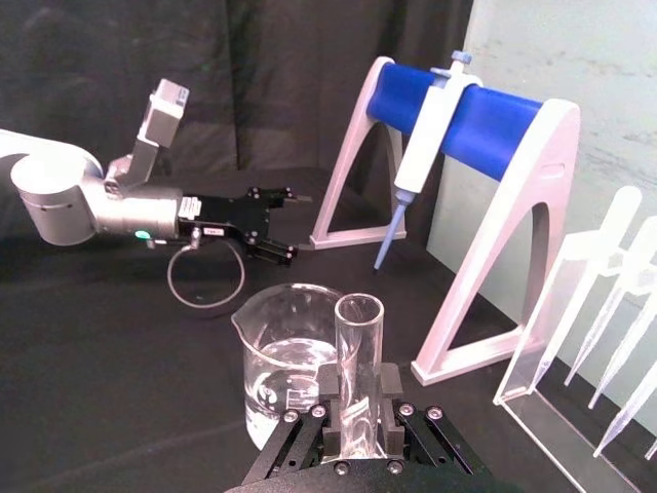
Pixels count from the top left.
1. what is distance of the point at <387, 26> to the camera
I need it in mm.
828 mm.
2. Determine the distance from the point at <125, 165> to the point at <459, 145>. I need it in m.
0.321 m.
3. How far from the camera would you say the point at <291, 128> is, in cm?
87.8 cm.
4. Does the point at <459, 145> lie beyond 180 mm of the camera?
Yes.
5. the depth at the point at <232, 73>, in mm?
773 mm.
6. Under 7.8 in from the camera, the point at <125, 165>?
No.
